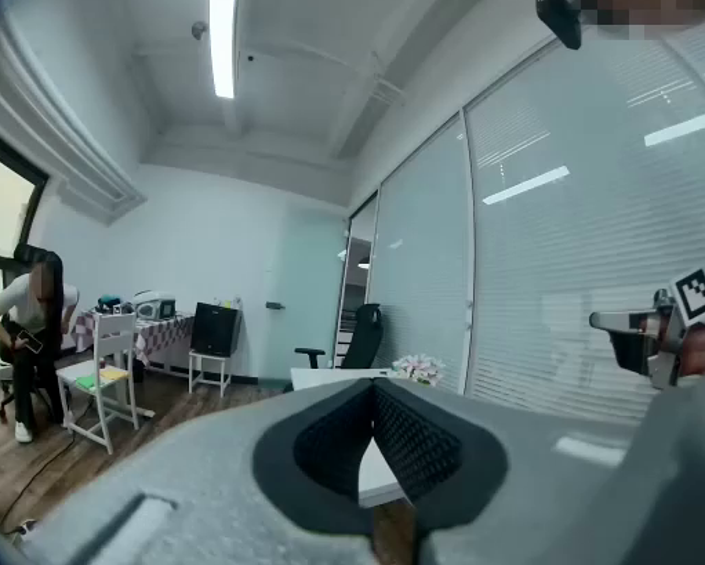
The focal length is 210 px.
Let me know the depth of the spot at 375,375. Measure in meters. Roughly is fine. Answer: 1.1 metres
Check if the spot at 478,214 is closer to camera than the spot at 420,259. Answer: yes
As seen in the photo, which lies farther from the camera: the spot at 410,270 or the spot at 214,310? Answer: the spot at 214,310
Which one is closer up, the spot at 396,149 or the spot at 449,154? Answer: the spot at 449,154
